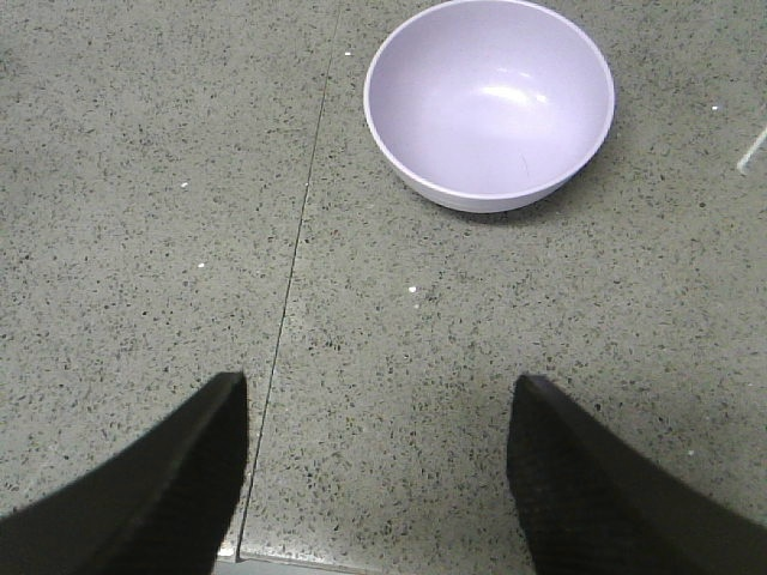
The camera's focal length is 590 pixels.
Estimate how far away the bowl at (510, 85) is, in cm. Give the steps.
Actual span: about 13.5 cm
Edge pixels: (391, 165), (586, 35)
Apparent span = sqrt((586 - 391)^2 + (165 - 35)^2) = 234 px
Distance from the camera = focal length * actual span / apparent span = 590 * 13.5 / 234 = 34.0 cm
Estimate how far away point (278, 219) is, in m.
0.373
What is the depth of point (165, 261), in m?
0.367
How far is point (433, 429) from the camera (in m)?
0.319
